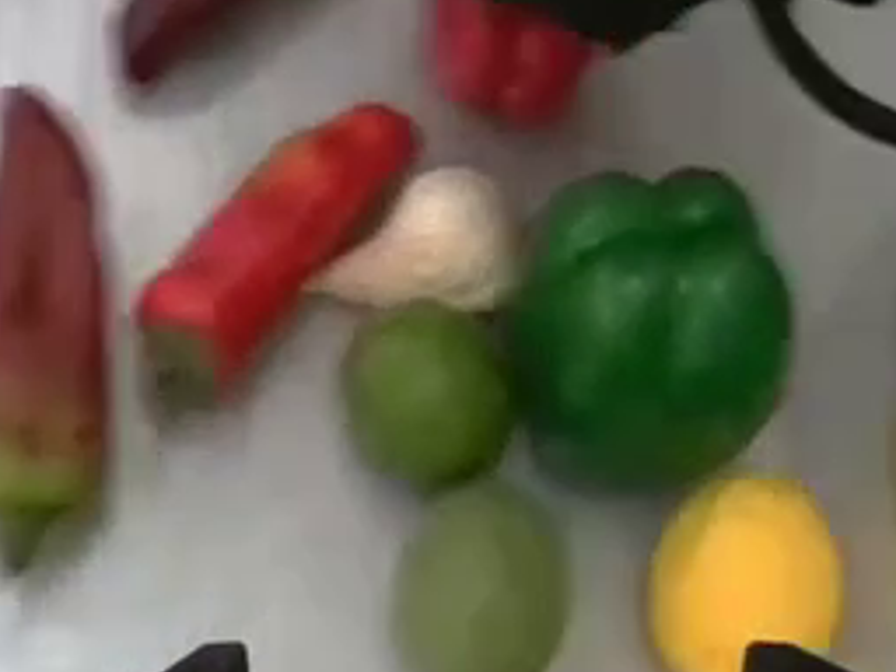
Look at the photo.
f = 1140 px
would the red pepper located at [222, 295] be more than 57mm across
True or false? false
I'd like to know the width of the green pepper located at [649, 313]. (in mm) 73mm
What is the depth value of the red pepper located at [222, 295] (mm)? 305mm
